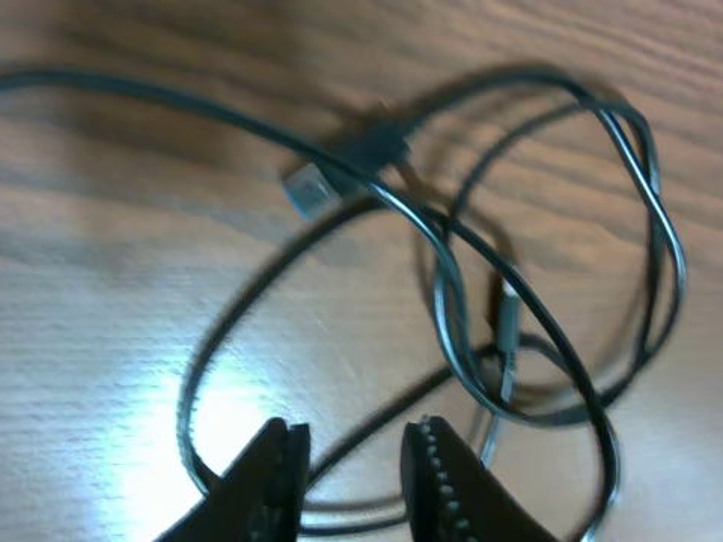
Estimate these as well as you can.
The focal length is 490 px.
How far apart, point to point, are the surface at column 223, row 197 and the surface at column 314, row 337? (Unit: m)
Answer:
0.055 m
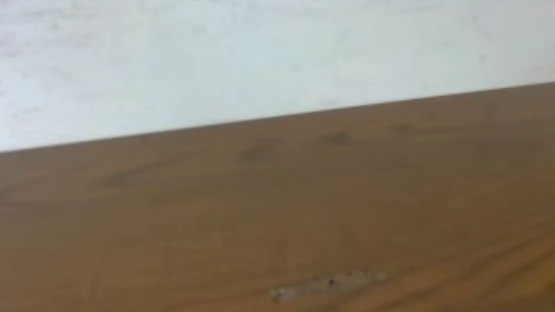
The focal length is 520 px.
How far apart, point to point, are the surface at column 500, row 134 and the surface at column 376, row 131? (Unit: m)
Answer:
0.132 m
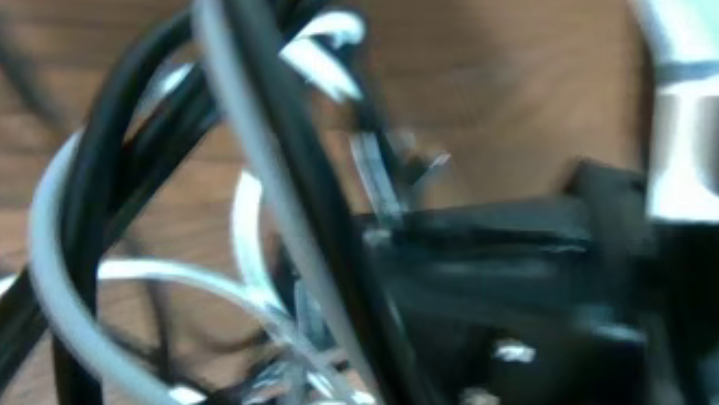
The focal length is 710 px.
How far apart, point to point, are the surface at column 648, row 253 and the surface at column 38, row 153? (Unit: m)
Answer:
0.195 m
